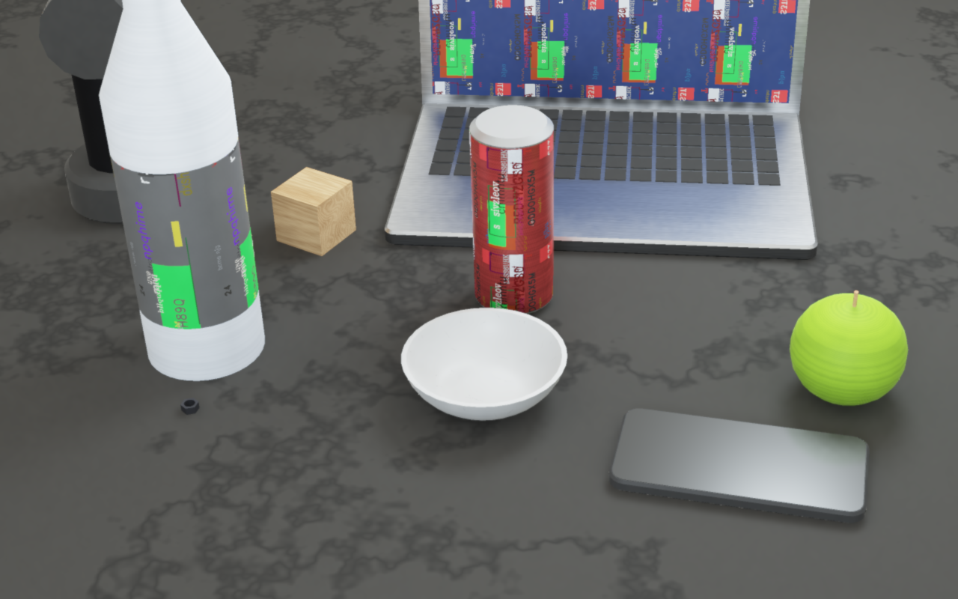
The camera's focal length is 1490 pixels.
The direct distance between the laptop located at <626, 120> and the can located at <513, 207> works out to two hundred eighty-three millimetres.
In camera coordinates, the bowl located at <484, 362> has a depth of nine hundred forty-three millimetres.
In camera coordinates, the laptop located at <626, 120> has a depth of one thousand one hundred ninety millimetres.
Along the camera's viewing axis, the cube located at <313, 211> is one thousand forty millimetres out.
